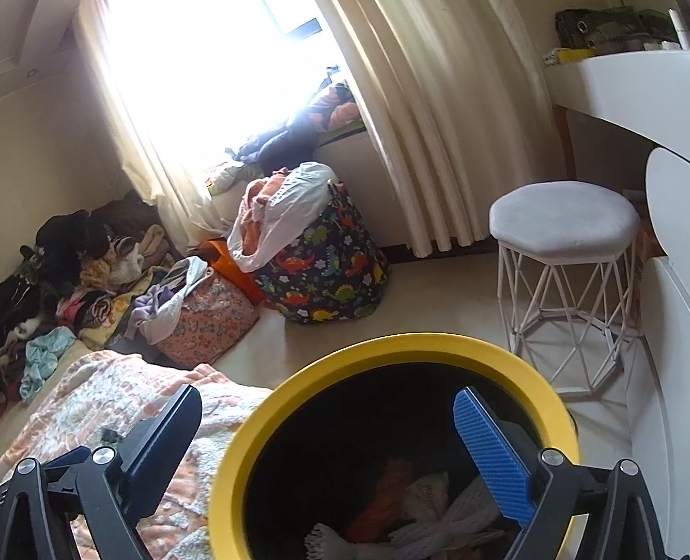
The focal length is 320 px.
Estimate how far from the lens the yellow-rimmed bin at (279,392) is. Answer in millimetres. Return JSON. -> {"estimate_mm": 283}
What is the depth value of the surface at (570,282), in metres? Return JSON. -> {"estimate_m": 0.916}
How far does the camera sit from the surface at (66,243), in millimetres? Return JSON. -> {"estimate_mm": 1263}
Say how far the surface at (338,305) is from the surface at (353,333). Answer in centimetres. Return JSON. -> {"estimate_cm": 12.4}
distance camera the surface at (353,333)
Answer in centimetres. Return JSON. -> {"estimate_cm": 121.4}
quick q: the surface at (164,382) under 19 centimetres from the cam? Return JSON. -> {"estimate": false}
